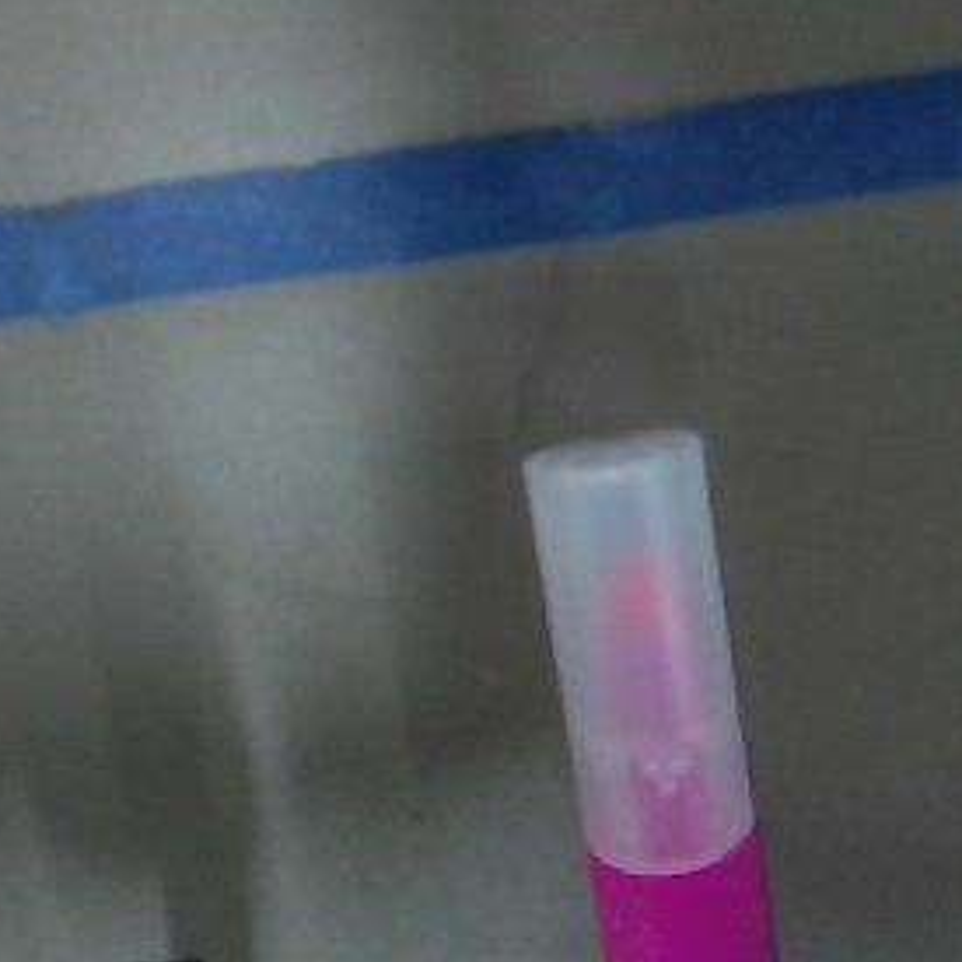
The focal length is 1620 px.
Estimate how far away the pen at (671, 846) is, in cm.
15.2
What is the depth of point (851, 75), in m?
0.137
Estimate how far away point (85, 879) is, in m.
0.156
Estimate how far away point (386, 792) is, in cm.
15.4
